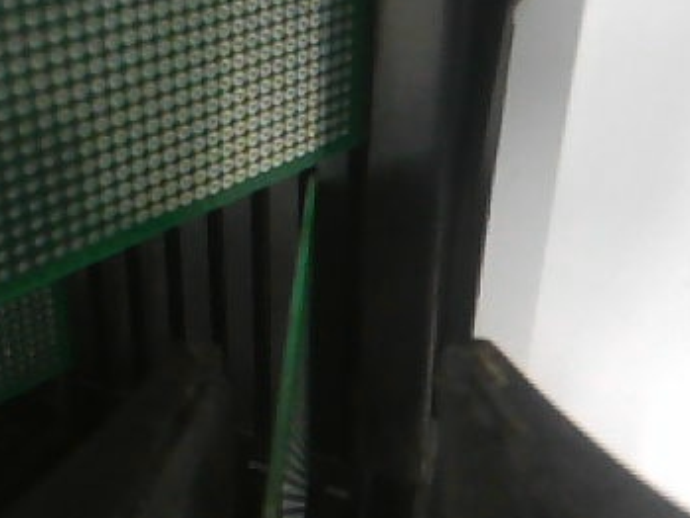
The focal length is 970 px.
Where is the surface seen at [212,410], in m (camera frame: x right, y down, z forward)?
(-0.015, 0.017, 0.108)

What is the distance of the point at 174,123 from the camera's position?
12.8cm

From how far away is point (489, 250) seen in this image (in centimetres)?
18.9

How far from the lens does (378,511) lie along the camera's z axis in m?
0.201

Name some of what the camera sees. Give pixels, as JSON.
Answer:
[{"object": "edge-on circuit board", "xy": [293, 449]}]

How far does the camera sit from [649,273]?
0.588ft

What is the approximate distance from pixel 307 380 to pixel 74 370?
59 mm

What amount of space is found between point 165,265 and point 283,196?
3.3 cm

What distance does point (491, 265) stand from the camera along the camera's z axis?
0.624ft

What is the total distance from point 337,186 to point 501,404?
0.072 metres

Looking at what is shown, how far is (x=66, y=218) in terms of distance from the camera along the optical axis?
0.395ft

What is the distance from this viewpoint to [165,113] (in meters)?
0.126

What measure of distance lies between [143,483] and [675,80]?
11.8 cm

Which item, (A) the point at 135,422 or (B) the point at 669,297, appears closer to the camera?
(A) the point at 135,422

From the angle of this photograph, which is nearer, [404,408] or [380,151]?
[380,151]

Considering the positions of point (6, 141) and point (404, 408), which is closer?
point (6, 141)

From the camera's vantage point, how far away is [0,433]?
0.697 feet

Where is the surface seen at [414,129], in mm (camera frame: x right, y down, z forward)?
(11, -21, 155)
